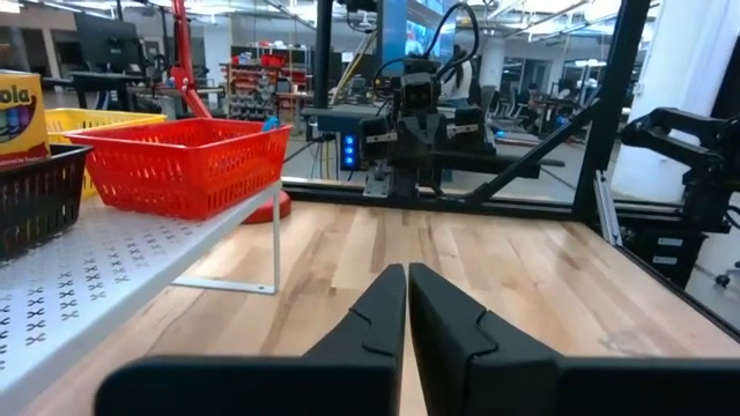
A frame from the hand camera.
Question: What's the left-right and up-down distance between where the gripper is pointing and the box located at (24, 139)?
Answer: 202 mm to the left; 23 mm up

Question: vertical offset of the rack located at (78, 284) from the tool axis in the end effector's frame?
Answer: 45 mm down

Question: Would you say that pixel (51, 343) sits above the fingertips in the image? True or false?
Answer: false

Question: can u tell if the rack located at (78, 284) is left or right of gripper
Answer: left

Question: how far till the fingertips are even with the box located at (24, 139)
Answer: about 108 mm

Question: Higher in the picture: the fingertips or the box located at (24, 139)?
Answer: the box located at (24, 139)

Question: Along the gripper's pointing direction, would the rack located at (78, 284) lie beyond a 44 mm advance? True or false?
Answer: true

